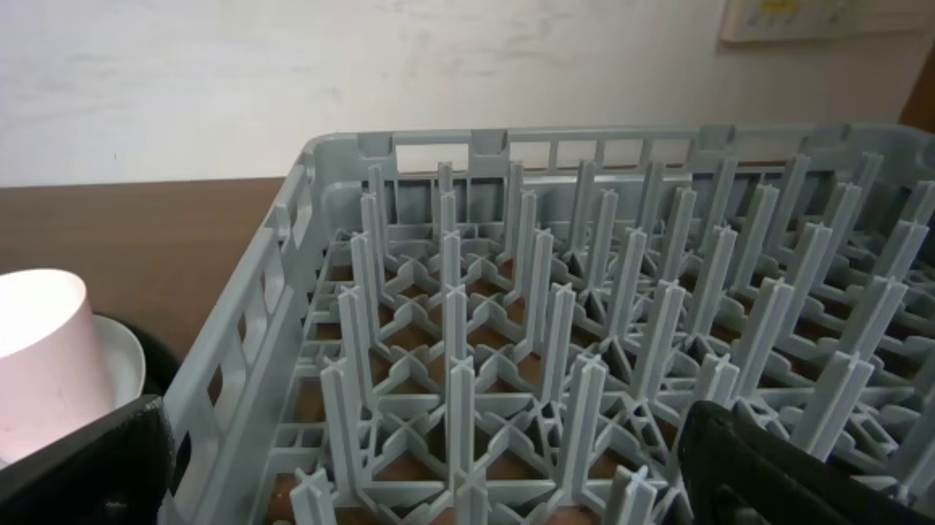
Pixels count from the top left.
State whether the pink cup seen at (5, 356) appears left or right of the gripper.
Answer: left
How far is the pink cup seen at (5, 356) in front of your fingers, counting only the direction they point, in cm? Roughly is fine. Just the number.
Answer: 12
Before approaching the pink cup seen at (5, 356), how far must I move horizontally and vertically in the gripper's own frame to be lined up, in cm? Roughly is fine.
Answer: left by 19, then down by 8
